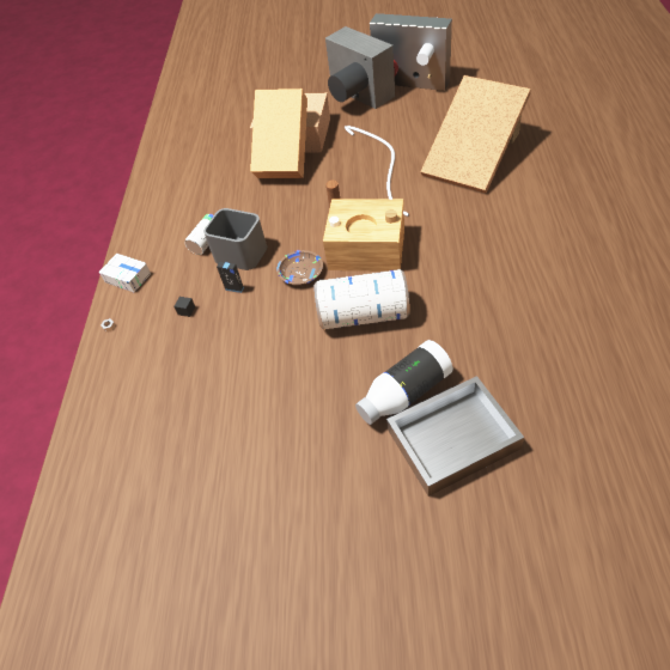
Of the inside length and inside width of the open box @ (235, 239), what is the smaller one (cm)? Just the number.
5.6
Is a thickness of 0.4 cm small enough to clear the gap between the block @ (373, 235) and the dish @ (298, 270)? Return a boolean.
True
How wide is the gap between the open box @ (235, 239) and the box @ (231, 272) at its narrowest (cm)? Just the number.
3.5
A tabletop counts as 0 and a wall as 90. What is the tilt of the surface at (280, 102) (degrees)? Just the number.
36
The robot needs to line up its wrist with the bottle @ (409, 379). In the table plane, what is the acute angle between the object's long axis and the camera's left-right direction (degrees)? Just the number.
38
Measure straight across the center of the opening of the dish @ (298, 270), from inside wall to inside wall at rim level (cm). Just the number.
6.2
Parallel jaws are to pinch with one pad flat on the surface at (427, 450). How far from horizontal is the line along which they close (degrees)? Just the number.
90
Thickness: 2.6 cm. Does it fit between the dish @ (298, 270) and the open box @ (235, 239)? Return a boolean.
True
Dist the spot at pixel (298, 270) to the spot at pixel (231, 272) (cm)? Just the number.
10.3
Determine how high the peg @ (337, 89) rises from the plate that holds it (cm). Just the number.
5.6
